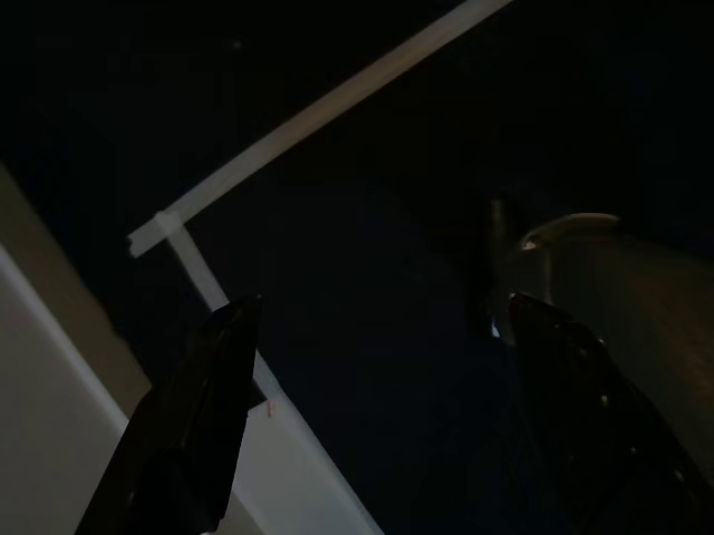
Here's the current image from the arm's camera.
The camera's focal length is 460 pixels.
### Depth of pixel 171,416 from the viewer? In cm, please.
approximately 6.6cm

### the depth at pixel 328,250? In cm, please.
approximately 61.2cm

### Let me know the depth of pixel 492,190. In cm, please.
approximately 59.9cm

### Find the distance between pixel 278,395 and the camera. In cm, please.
approximately 63.9cm

